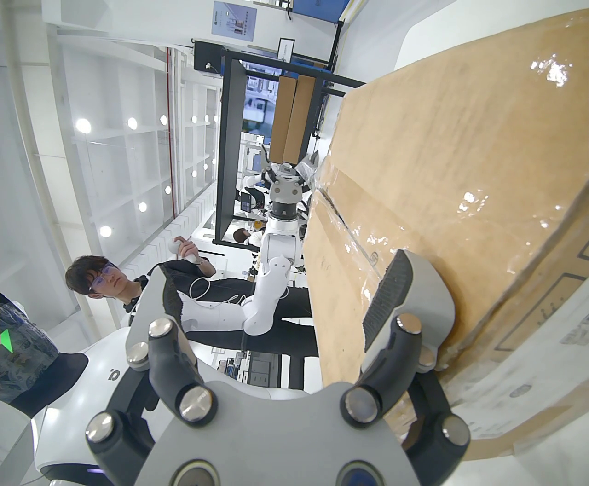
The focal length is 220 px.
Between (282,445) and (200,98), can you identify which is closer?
(282,445)

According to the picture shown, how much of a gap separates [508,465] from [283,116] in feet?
3.19

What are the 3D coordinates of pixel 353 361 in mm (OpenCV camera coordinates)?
(45, 82, 155)

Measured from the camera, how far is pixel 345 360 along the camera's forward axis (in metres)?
0.17

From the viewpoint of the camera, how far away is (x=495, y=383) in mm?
87

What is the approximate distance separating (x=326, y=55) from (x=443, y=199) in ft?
15.34

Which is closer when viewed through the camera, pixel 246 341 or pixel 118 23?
pixel 246 341

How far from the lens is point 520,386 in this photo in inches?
3.57

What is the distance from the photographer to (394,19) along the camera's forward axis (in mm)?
1715

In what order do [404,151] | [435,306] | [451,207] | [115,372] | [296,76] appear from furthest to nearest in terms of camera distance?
[296,76] > [115,372] > [404,151] > [451,207] > [435,306]

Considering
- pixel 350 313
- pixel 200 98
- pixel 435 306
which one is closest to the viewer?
pixel 435 306

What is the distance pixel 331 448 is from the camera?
5.2 centimetres

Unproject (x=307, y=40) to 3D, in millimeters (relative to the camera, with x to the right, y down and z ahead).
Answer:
(304, -3348, 3441)

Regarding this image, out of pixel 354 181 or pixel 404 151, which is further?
pixel 354 181

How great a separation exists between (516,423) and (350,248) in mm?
148

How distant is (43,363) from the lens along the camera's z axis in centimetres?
39.6

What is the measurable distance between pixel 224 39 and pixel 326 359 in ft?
15.74

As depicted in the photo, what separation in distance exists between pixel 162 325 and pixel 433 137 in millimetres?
150

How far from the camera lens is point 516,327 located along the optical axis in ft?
0.23

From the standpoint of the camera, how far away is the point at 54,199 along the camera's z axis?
2961 mm

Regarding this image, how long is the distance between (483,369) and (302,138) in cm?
88.5

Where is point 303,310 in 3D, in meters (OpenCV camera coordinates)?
(0.066, 0.305, 1.021)

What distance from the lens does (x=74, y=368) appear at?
1.312 feet
